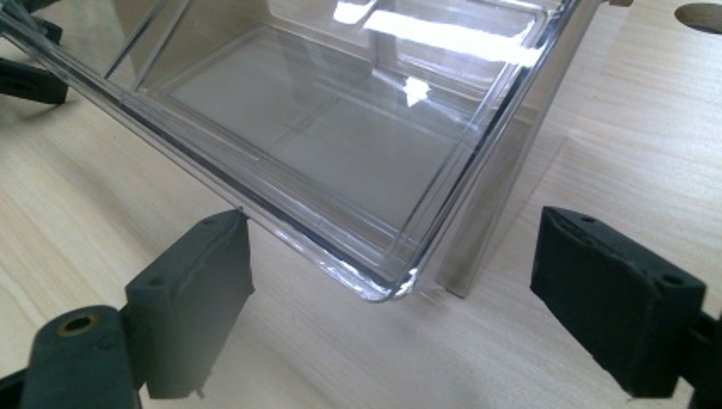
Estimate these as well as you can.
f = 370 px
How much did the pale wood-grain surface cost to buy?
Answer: Can't tell from the photo.
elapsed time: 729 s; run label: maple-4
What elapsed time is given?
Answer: 729 s
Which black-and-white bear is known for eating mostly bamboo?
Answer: The giant panda eats mostly bamboo.
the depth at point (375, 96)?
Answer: 0.256 meters.
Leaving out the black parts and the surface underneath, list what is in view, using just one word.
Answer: Container
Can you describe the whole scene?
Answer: A clear plastic container with rounded corners sits over a pale wood-grain surface, with bright light reflecting off it. Two black gripper fingers reach in from the lower left and lower right. More dark parts can be seen at the upper left edge.
